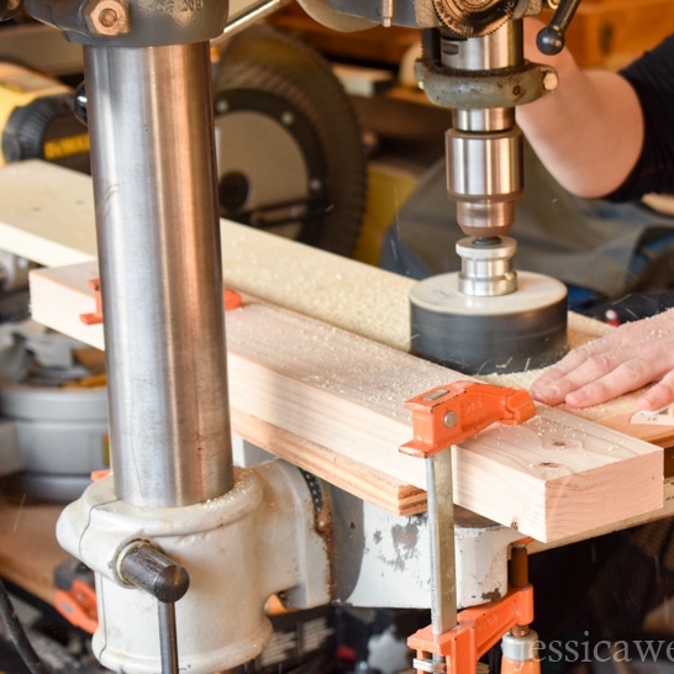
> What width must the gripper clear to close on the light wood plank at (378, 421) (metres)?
roughly 0.086 metres
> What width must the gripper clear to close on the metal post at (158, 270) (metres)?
roughly 0.064 metres
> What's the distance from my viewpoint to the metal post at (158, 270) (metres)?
roughly 1.068 metres
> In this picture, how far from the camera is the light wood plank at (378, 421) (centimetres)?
roughly 113.6 centimetres
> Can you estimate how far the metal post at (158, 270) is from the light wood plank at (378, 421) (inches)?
roughly 6.3 inches
